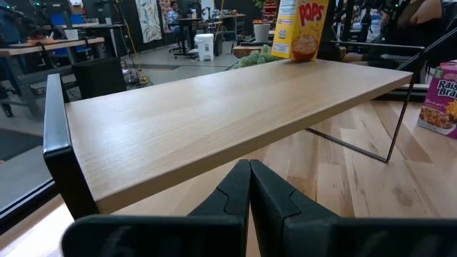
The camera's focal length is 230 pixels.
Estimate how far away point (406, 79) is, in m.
0.31
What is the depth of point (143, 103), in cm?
25.4
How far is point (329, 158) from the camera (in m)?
0.39
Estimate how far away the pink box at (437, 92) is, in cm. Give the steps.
Physical size ≈ 12.6 cm
Edge pixels: (437, 67), (437, 132)
Size in pixels = 132 - 67 = 65 px
Depth = focal length · physical size / size in pixels = 230 · 12.6 / 65 = 44.6 cm
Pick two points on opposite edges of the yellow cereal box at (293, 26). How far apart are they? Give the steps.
Physical size ≈ 7.6 cm
Edge pixels: (276, 23), (321, 32)
Size in pixels = √((321 - 276)² + (32 - 23)²) = 46 px
